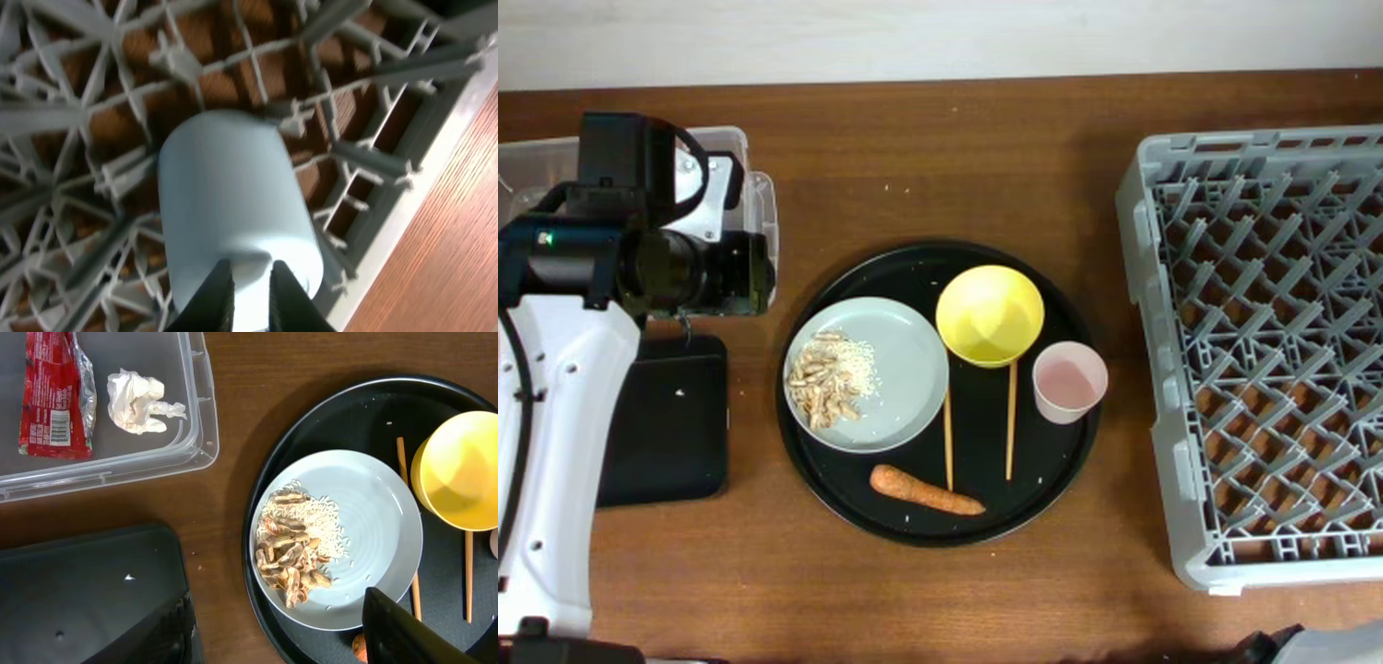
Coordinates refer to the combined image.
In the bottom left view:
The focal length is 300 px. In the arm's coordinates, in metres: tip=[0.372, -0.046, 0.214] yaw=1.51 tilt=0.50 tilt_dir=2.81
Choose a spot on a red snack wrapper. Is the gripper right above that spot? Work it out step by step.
Red snack wrapper: at (49, 396)
Spot straight below the gripper: (249, 537)
Gap right in the image ≈ -0.181 m
Gap up in the image ≈ 0.127 m
Image right, in the arm's axes = (cos(yaw), sin(yaw)) = (cos(1.51), sin(1.51)) = (0.061, 0.998)
Image up, in the arm's axes = (-sin(yaw), cos(yaw)) = (-0.998, 0.061)
Move = gap right · image right + gap up · image up = -0.181 · (0.061, 0.998) + 0.127 · (-0.998, 0.061) = (-0.138, -0.173) m
Target = tip + move = (0.372, -0.046) + (-0.138, -0.173) = (0.234, -0.219) m
Length of the move = √((-0.138)² + (-0.173)²) = 0.221 m
Lined up (within 0.02 m)? 0.221 ≥ 0.02, so no
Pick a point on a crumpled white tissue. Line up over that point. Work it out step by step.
Crumpled white tissue: at (143, 403)
Spot straight below the gripper: (249, 537)
Gap right in the image ≈ -0.098 m
Gap up in the image ≈ 0.121 m
Image right, in the arm's axes = (cos(yaw), sin(yaw)) = (cos(1.51), sin(1.51)) = (0.061, 0.998)
Image up, in the arm's axes = (-sin(yaw), cos(yaw)) = (-0.998, 0.061)
Move = gap right · image right + gap up · image up = -0.098 · (0.061, 0.998) + 0.121 · (-0.998, 0.061) = (-0.127, -0.090) m
Target = tip + move = (0.372, -0.046) + (-0.127, -0.090) = (0.245, -0.136) m
Length of the move = √((-0.127)² + (-0.090)²) = 0.156 m
Lined up to begin with (within 0.02 m)? 0.156 ≥ 0.02, so no
